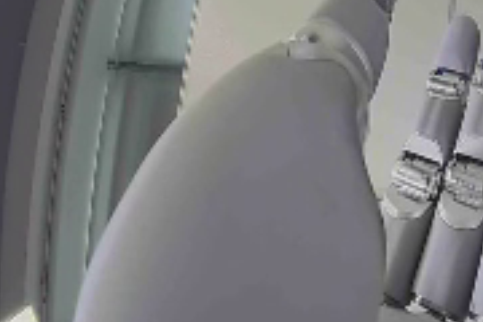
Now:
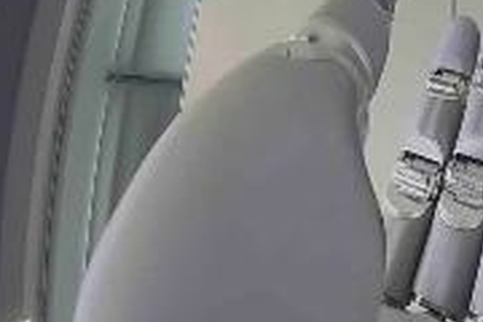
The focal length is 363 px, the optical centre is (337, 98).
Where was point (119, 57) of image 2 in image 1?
[119, 45]
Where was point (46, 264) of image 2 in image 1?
[48, 252]
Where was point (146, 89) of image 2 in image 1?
[146, 77]
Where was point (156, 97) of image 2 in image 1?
[157, 85]
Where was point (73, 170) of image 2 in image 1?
[74, 158]
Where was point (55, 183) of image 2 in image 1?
[56, 171]
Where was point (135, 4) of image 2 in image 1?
out of view
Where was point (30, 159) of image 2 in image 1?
[31, 148]
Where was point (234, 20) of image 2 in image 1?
[235, 6]
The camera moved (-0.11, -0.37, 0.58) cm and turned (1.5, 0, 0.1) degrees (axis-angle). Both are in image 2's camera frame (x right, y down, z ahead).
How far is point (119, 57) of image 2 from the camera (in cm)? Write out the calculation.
Match in image 1: (119, 45)
Lens distortion: too large to triangulate
Depth ≈ 173.2 cm
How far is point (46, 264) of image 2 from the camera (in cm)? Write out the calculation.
Match in image 1: (48, 252)
Lens distortion: too large to triangulate
Depth ≈ 140.9 cm
